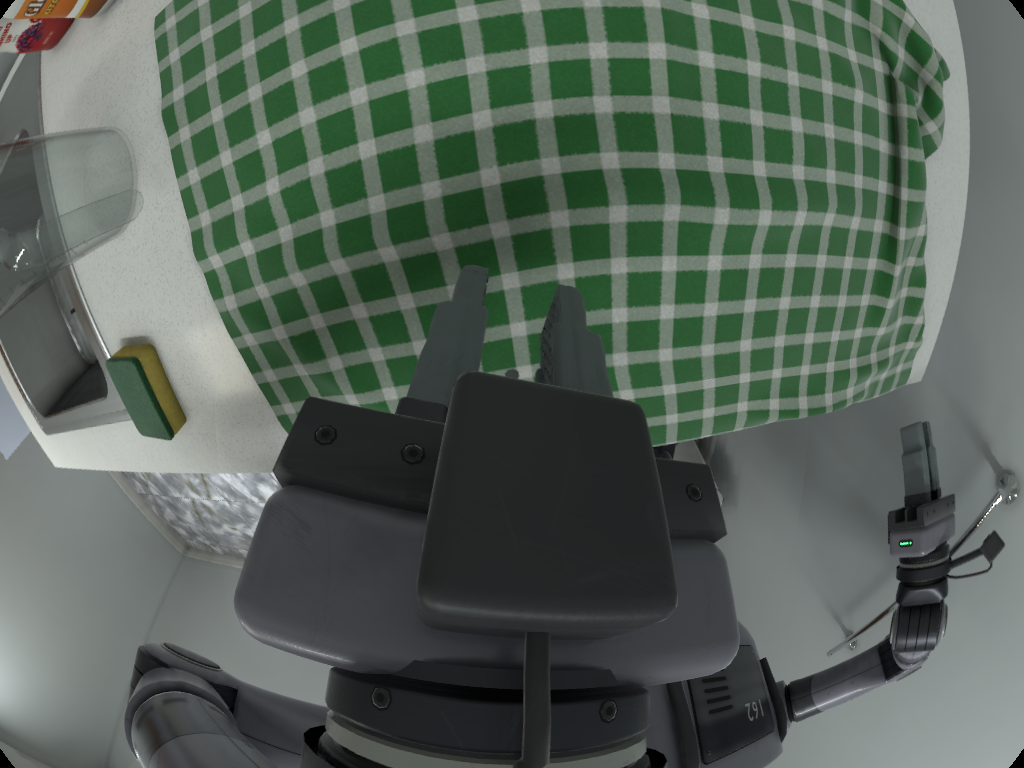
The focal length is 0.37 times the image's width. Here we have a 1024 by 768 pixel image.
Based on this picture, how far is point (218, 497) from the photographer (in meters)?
1.85

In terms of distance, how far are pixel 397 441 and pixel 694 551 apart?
63 mm

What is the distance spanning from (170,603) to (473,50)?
3.91 m

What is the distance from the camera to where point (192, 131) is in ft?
0.49

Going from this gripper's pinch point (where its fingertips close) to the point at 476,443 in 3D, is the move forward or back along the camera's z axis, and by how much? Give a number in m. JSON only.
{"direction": "back", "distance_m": 0.107}

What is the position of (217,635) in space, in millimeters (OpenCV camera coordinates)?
(-2132, 1821, 1714)

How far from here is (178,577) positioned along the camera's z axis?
210.0cm

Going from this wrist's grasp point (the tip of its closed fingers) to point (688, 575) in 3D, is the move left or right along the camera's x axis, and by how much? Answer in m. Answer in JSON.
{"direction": "right", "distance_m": 0.032}

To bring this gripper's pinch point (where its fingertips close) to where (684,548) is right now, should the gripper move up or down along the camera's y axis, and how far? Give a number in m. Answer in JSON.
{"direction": "down", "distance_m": 0.066}

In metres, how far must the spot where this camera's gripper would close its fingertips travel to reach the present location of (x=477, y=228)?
0.07

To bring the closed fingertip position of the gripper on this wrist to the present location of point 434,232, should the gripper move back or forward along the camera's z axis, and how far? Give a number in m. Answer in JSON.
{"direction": "forward", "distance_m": 0.046}

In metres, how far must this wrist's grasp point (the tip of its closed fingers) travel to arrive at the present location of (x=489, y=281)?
0.08

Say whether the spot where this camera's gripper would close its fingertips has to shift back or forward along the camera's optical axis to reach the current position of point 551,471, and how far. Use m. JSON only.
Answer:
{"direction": "back", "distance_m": 0.108}

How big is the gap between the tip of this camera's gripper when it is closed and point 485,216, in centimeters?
7.4

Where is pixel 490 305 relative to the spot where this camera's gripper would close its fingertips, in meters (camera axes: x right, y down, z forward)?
(-0.015, -0.016, 0.079)

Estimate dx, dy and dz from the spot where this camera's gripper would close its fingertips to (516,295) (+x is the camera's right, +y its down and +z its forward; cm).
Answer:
(0.1, -2.1, 7.5)

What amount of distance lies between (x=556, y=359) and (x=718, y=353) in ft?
0.64

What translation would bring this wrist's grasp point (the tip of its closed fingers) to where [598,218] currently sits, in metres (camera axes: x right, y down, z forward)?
(0.047, -0.061, 0.043)

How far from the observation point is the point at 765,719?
0.28m

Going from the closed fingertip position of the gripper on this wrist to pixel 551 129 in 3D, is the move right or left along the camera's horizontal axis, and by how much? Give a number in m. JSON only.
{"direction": "right", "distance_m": 0.020}
